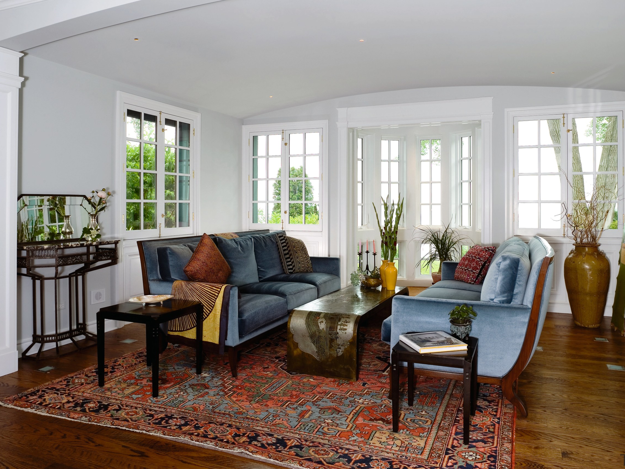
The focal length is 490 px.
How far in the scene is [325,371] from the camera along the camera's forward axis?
3.34m

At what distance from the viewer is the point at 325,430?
258 cm

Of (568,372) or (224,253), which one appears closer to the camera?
(568,372)

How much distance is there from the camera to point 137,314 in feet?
9.82

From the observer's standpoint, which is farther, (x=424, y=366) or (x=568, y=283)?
(x=568, y=283)

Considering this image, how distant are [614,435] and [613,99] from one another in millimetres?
4003

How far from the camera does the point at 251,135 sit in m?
6.77

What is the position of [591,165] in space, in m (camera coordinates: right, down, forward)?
(3.09, -0.76, 5.31)

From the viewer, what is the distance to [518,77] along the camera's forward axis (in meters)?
5.05

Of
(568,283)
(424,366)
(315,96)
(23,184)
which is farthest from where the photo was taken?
(315,96)

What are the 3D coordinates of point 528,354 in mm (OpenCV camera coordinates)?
(1194, 663, 2662)

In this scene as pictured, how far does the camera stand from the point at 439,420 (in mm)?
2674

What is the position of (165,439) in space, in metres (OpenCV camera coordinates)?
(-0.75, 1.04, 2.51)

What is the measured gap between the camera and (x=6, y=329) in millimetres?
3549

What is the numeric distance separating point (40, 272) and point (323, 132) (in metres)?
3.67

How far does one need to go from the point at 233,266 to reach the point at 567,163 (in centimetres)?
384

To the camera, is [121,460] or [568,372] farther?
[568,372]

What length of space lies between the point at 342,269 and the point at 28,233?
11.7ft

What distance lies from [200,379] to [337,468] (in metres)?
1.44

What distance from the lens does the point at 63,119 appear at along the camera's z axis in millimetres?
4350

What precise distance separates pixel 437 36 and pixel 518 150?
2.18 metres

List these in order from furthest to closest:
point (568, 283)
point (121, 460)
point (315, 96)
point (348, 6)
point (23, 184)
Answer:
1. point (315, 96)
2. point (568, 283)
3. point (23, 184)
4. point (348, 6)
5. point (121, 460)

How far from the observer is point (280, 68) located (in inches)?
189
